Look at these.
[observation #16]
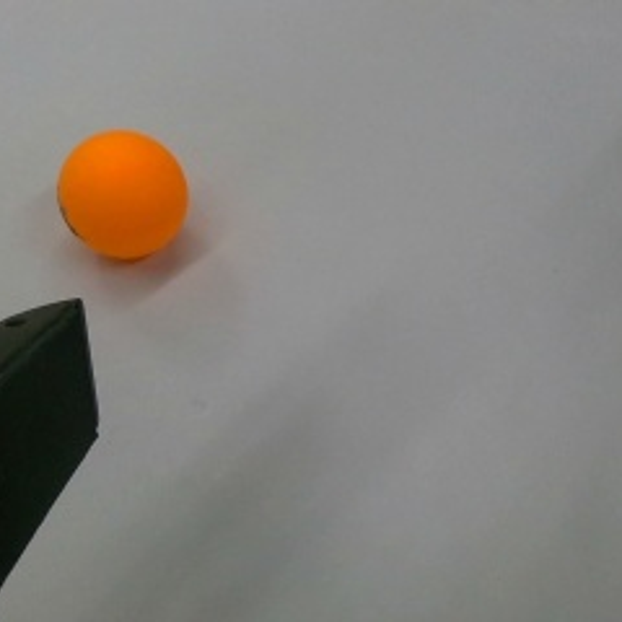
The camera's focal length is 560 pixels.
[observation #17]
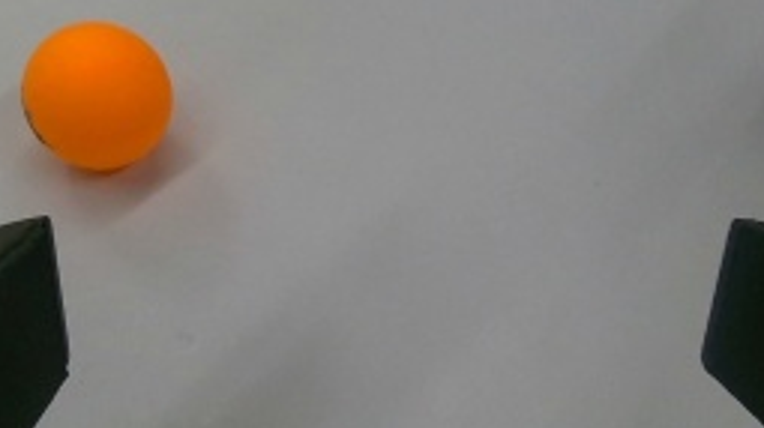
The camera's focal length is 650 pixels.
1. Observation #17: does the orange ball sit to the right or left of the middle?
left
